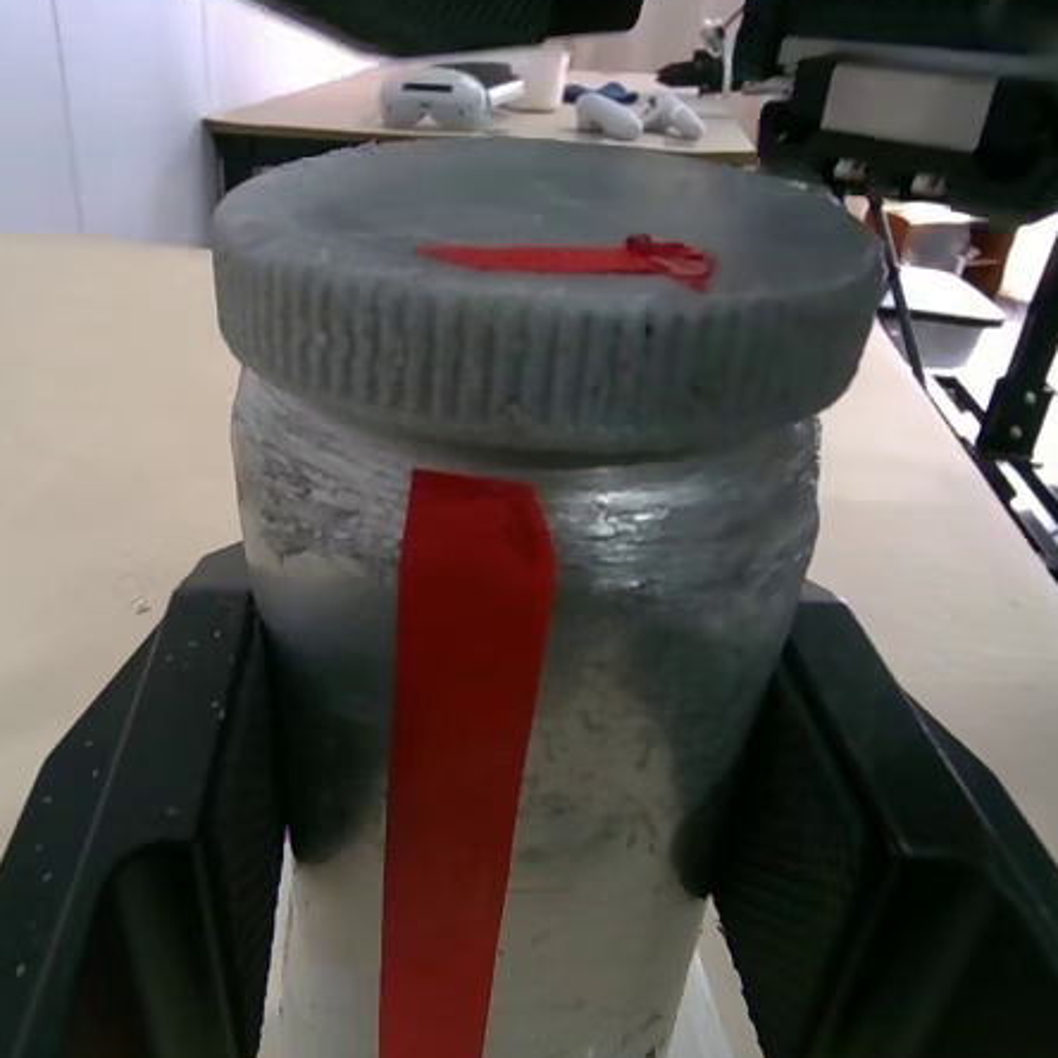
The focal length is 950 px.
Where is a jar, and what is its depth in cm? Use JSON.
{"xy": [511, 642], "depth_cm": 5.9}
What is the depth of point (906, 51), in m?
0.112
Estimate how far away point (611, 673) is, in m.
0.061
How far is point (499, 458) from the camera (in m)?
0.057
